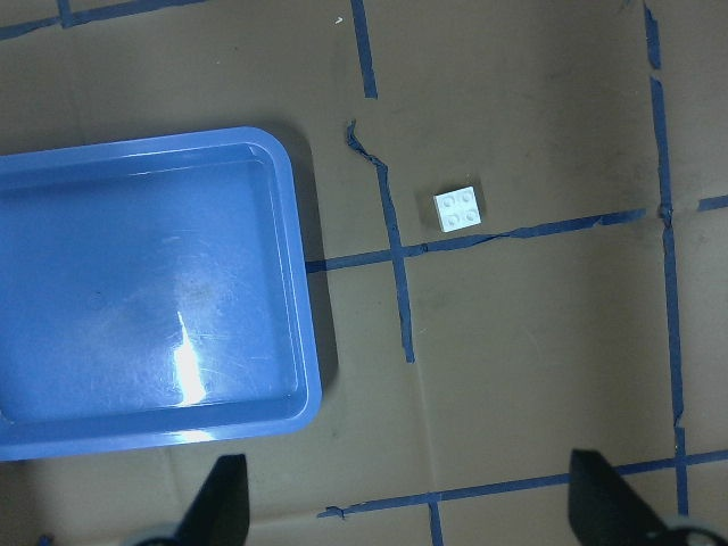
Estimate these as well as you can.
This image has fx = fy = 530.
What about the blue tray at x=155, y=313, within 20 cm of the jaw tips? no
